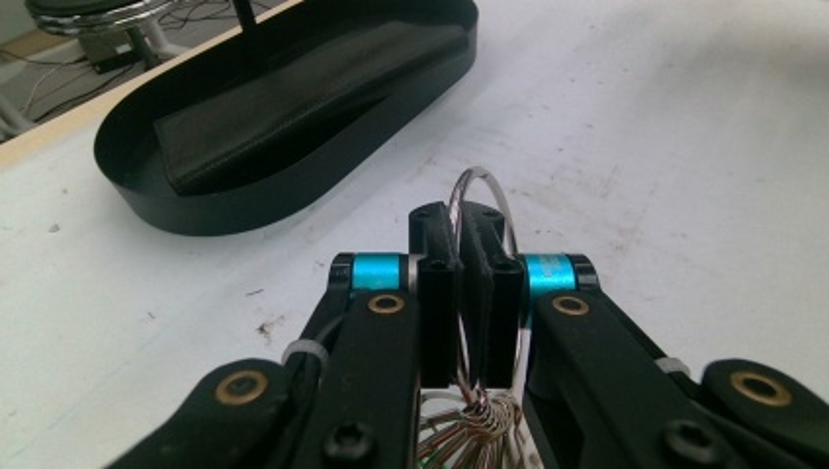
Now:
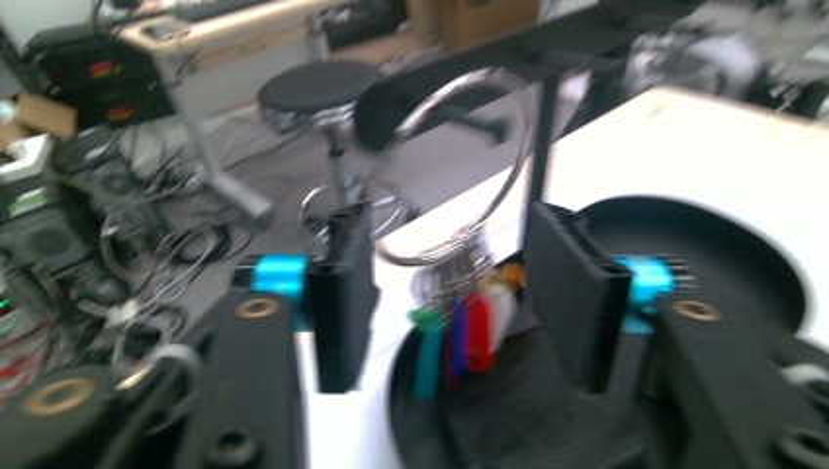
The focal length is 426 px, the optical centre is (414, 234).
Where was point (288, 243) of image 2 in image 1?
hidden
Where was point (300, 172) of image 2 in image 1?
hidden
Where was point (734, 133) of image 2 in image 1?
out of view
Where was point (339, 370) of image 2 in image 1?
on the gripper
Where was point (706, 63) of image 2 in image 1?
out of view
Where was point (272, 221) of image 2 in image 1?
hidden
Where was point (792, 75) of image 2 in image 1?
out of view
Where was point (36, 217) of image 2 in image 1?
out of view
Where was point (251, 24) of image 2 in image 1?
out of view
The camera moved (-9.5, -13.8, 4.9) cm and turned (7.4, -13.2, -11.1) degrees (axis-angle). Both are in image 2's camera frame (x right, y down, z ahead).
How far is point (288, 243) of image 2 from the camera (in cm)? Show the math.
Same point in image 1: hidden, so can't triangulate
Depth by eye ~ 140.3 cm
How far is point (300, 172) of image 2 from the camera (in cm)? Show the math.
Same point in image 1: hidden, so can't triangulate
Depth by eye ~ 173.0 cm
